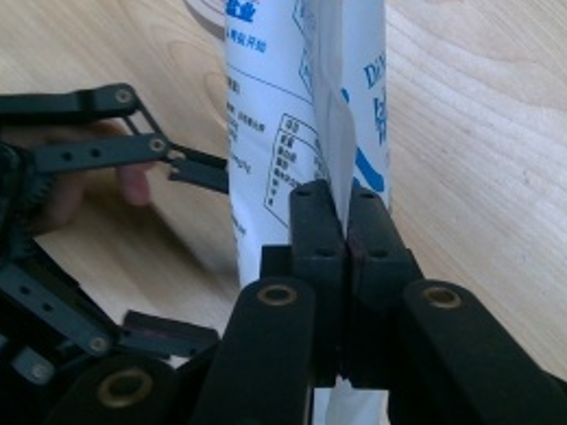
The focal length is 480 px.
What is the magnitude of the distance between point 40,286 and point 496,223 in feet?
0.723

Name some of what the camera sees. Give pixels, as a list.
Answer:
- pouch (310, 75)

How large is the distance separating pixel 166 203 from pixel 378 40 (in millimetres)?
188

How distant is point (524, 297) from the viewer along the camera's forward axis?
0.252 metres

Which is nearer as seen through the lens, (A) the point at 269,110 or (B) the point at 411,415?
(B) the point at 411,415

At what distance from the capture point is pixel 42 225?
0.191 meters

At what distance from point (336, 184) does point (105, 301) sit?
8.50 inches

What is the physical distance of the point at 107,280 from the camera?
0.274 metres

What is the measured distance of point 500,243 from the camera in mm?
254

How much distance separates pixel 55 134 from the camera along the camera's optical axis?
18.0cm

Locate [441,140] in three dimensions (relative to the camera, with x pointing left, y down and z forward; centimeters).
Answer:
(-8.8, -4.0, 26.0)

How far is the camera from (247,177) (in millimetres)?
145

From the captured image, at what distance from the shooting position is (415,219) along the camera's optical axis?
259 millimetres

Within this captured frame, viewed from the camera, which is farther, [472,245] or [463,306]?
[472,245]

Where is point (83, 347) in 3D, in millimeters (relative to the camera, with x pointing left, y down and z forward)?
(75, 51, 179)

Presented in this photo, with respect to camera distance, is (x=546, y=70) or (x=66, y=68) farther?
(x=66, y=68)

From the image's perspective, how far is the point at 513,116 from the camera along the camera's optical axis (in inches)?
10.13

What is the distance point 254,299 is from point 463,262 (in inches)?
8.27
